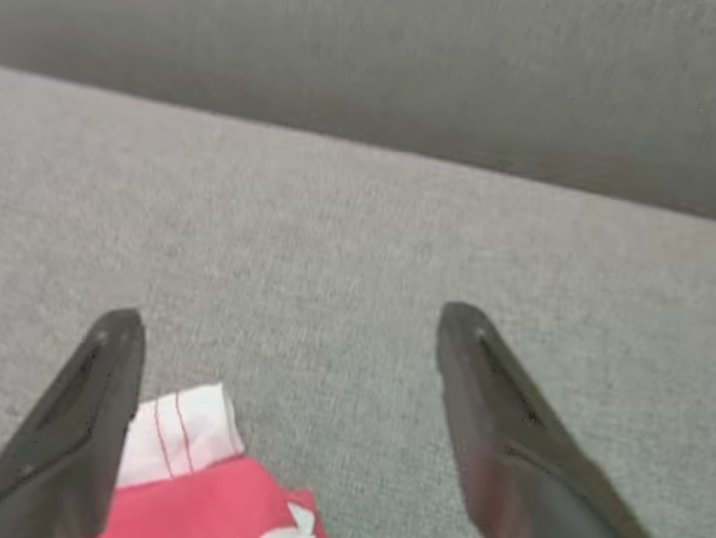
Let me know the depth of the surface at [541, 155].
14.6 inches

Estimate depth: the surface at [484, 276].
8.8 inches

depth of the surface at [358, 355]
8.0 inches

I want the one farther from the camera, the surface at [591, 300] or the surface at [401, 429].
The surface at [591, 300]

